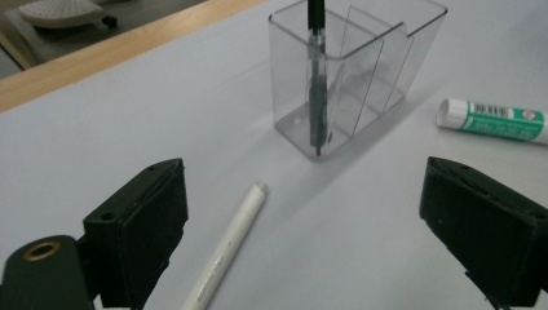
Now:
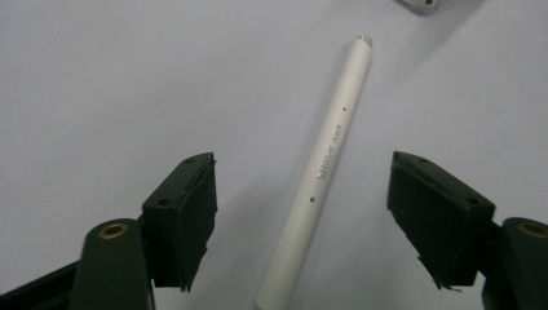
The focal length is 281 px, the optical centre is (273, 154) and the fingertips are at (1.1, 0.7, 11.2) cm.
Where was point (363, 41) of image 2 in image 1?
[258, 187]
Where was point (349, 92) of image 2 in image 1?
[237, 229]
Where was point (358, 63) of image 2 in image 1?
[250, 205]
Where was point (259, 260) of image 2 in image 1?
out of view
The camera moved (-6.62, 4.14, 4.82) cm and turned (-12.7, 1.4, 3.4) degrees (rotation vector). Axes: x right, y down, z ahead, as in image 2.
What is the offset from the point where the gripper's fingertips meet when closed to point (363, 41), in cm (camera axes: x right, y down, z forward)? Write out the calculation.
Match in image 1: (258, 187)
Lens distortion: small
Without the rotation = (258, 187) rotated by (12.7, -1.4, -3.4) degrees = (251, 126)
Parallax in x = 251 - 363 = -112 px
Pixels from centre = 251 - 273 = -22 px
Depth = (focal length * move right - pixels from centre * move ahead) / parallax = (281 * (-6.62) - (-22) * 4.82) / (-112) = (-1860.22 - (-106.04)) / (-112) = -1754.18 / (-112) = 15.7 cm
Right of the camera = (x - centre x) * depth / focal length = (363 - 273) * 15.7 / 281 = 5.0 cm
Down from the camera = (y - centre y) * depth / focal length = (41 - 154) * 15.7 / 281 = -6.3 cm
From the fingertips = (right, down, depth) - fingertips = (5.0, -6.3, 15.7) - (1.1, 0.7, 11.2) = (3.9, -7.0, 4.5) cm
Between the fingers? no
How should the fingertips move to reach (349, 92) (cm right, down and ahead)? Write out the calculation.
Match in image 1: (237, 229)
Lens distortion: small
Without the rotation = (237, 229) rotated by (12.7, -1.4, -3.4) degrees = (234, 167)
Parallax in x = 234 - 349 = -115 px
Pixels from centre = 234 - 273 = -39 px
Depth = (focal length * move right - pixels from centre * move ahead) / parallax = (281 * (-6.62) - (-39) * 4.82) / (-115) = (-1860.22 - (-187.98)) / (-115) = -1672.24 / (-115) = 14.5 cm
Right of the camera = (x - centre x) * depth / focal length = (349 - 273) * 14.5 / 281 = 3.9 cm
Down from the camera = (y - centre y) * depth / focal length = (92 - 154) * 14.5 / 281 = -3.2 cm
From the fingertips = (right, down, depth) - fingertips = (3.9, -3.2, 14.5) - (1.1, 0.7, 11.2) = (2.8, -3.9, 3.3) cm
Between the fingers? no
